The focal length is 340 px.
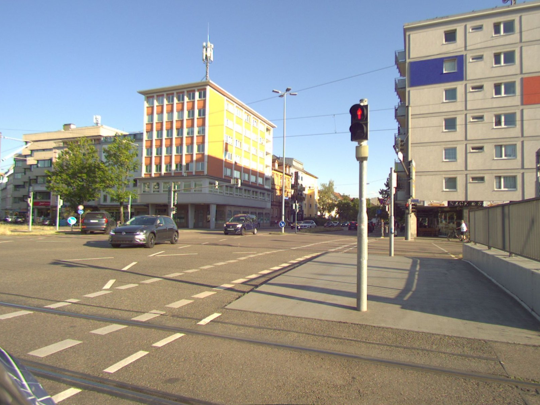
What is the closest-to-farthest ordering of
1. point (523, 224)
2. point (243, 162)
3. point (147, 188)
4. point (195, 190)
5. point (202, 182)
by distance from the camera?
point (523, 224), point (195, 190), point (202, 182), point (147, 188), point (243, 162)

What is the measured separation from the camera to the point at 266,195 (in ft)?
241

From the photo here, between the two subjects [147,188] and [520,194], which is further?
[147,188]

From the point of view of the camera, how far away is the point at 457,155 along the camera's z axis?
3473 cm

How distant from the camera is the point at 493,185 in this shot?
29755 millimetres

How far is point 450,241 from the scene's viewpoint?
29003 mm

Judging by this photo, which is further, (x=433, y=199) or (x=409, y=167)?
(x=433, y=199)

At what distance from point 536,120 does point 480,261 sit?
2768cm

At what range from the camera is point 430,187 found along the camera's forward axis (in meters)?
31.9

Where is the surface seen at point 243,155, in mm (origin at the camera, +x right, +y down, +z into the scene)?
(-5010, -8769, 64444)

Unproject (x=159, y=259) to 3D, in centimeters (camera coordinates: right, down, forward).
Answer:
(-386, 194, 1193)

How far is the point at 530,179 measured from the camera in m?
28.7

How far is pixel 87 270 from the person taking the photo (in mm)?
9523

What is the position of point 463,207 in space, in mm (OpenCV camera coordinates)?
(18056, 467, 30693)

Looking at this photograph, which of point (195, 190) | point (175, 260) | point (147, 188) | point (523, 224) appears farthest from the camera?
point (147, 188)

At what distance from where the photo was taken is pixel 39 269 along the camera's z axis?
31.2 feet

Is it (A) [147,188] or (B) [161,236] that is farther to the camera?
(A) [147,188]

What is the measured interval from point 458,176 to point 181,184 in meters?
39.5

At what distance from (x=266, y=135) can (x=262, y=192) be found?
46.4 ft

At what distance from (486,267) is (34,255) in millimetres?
14838

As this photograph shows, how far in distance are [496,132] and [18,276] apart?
35195 millimetres

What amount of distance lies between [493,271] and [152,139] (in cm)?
5751

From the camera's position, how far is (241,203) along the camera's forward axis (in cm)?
6275
